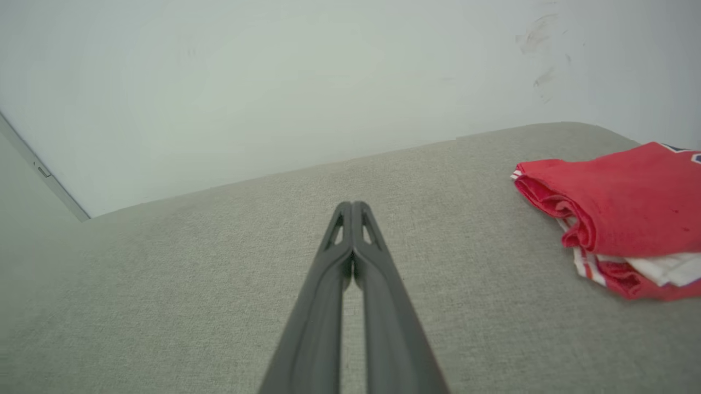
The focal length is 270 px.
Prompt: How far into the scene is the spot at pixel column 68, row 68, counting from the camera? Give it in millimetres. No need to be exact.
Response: 631 mm or so.

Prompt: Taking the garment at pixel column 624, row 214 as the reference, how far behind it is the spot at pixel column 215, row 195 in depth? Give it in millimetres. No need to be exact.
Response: Looks like 319 mm.

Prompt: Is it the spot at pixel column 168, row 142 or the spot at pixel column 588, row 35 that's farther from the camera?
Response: I think the spot at pixel column 168, row 142.

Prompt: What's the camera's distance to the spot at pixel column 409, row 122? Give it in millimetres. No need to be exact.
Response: 638 mm.

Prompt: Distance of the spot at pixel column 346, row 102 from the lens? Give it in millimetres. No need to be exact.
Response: Maybe 625 mm.

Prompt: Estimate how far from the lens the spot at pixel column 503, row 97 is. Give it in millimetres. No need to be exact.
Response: Maybe 594 mm.

